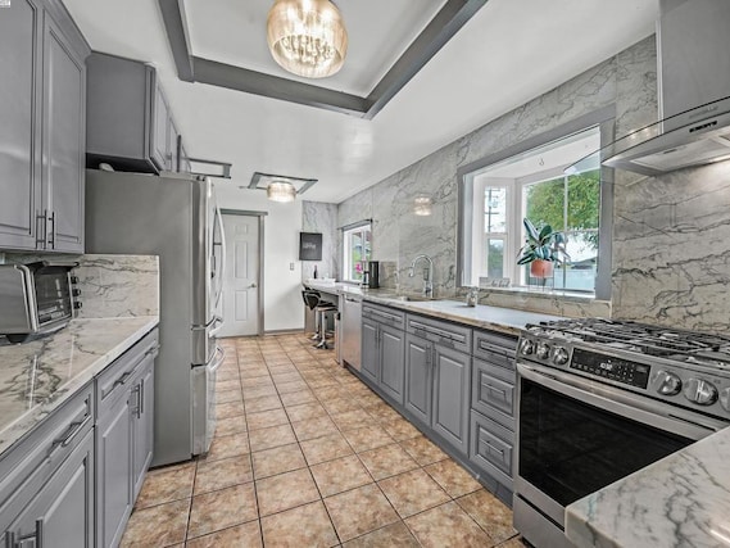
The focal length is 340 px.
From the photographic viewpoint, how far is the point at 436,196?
344cm

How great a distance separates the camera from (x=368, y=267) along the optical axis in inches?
182

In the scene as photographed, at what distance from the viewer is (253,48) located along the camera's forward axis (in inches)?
79.2

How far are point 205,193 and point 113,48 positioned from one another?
865mm

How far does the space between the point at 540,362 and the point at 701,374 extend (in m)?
0.53

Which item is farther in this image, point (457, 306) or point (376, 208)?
point (376, 208)

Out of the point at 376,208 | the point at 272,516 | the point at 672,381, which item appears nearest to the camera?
the point at 672,381

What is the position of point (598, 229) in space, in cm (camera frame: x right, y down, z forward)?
(136, -26, 192)

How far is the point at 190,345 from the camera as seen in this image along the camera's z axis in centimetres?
216

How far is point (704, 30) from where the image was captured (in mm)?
1232

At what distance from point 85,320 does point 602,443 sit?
2.55m

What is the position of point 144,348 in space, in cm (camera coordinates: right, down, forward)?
(-111, 38, 178)

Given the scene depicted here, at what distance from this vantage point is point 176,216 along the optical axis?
6.95 ft

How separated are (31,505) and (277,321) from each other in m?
5.28

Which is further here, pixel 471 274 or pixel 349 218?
pixel 349 218

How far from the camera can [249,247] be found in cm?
589

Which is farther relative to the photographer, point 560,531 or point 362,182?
point 362,182

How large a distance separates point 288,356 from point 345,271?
2138 mm

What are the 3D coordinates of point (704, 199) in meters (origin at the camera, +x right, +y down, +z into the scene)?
(1.55, -0.34, 1.48)

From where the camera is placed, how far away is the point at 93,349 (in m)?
1.32

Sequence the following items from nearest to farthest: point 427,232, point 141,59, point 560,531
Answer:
point 560,531
point 141,59
point 427,232

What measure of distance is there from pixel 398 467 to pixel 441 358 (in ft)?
2.33

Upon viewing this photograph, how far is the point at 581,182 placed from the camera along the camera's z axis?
2460 mm
